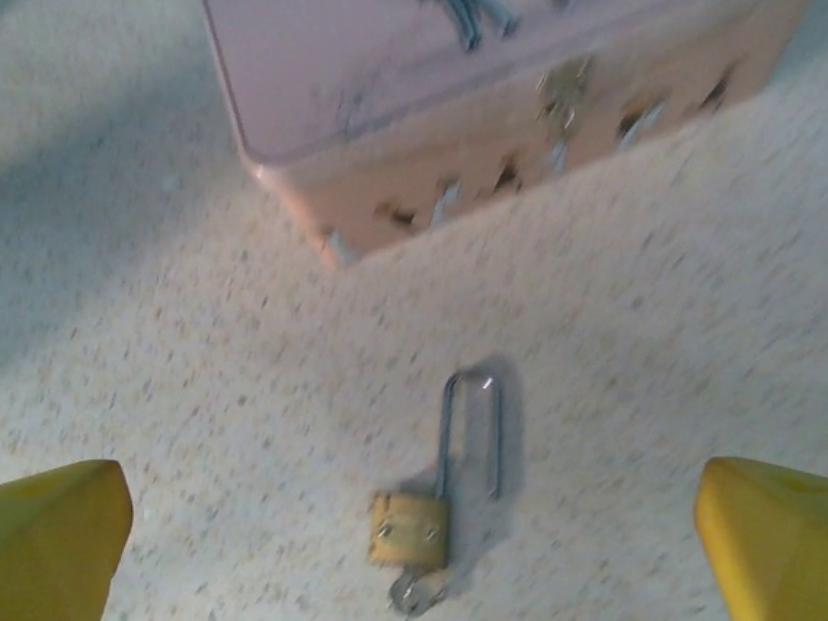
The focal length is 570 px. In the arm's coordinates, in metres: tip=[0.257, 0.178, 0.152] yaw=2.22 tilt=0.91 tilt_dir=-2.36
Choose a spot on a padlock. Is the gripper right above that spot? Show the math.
Padlock: at (409, 528)
Spot straight below the gripper: (472, 523)
Gap right in the image ≈ -0.024 m
Gap up in the image ≈ -0.002 m
Image right, in the arm's axes = (cos(yaw), sin(yaw)) = (cos(2.22), sin(2.22)) = (-0.605, 0.797)
Image up, in the arm's axes = (-sin(yaw), cos(yaw)) = (-0.797, -0.605)
Move = gap right * image right + gap up * image up = -0.024 * (-0.605, 0.797) + (-0.002) * (-0.797, -0.605) = (0.016, -0.018) m
Target = tip + move = (0.257, 0.178) + (0.016, -0.018) = (0.273, 0.160) m
Length of the move = sqrt(0.016^2 + (-0.018)^2) = 0.024 m
Lined up (within 0.02 m)? 0.024 >= 0.02, so no
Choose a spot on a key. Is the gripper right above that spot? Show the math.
Key: at (416, 592)
Spot straight below the gripper: (472, 523)
Gap right in the image ≈ -0.022 m
Gap up in the image ≈ -0.024 m
Image right, in the arm's axes = (cos(yaw), sin(yaw)) = (cos(2.22), sin(2.22)) = (-0.605, 0.797)
Image up, in the arm's axes = (-sin(yaw), cos(yaw)) = (-0.797, -0.605)
Move = gap right * image right + gap up * image up = -0.022 * (-0.605, 0.797) + (-0.024) * (-0.797, -0.605) = (0.032, -0.003) m
Target = tip + move = (0.257, 0.178) + (0.032, -0.003) = (0.289, 0.175) m
Length of the move = sqrt(0.032^2 + (-0.003)^2) = 0.032 m
Lined up (within 0.02 m)? 0.032 >= 0.02, so no
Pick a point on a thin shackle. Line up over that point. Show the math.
Thin shackle: at (470, 425)
Spot straight below the gripper: (472, 523)
Gap right in the image ≈ 0.001 m
Gap up in the image ≈ 0.038 m
Image right, in the arm's axes = (cos(yaw), sin(yaw)) = (cos(2.22), sin(2.22)) = (-0.605, 0.797)
Image up, in the arm's axes = (-sin(yaw), cos(yaw)) = (-0.797, -0.605)
Move = gap right * image right + gap up * image up = 0.001 * (-0.605, 0.797) + 0.038 * (-0.797, -0.605) = (-0.031, -0.022) m
Target = tip + move = (0.257, 0.178) + (-0.031, -0.022) = (0.226, 0.156) m
Length of the move = sqrt((-0.031)^2 + (-0.022)^2) = 0.038 m
Lined up before moving (within 0.02 m)? 0.038 >= 0.02, so no
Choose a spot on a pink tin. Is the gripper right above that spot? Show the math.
Pink tin: at (517, 98)
Spot straight below the gripper: (472, 523)
Gap right in the image ≈ 0.030 m
Gap up in the image ≈ 0.143 m
Image right, in the arm's axes = (cos(yaw), sin(yaw)) = (cos(2.22), sin(2.22)) = (-0.605, 0.797)
Image up, in the arm's axes = (-sin(yaw), cos(yaw)) = (-0.797, -0.605)
Move = gap right * image right + gap up * image up = 0.030 * (-0.605, 0.797) + 0.143 * (-0.797, -0.605) = (-0.132, -0.063) m
Target = tip + move = (0.257, 0.178) + (-0.132, -0.063) = (0.125, 0.115) m
Length of the move = sqrt((-0.132)^2 + (-0.063)^2) = 0.146 m
Lined up (within 0.02 m)? 0.146 >= 0.02, so no
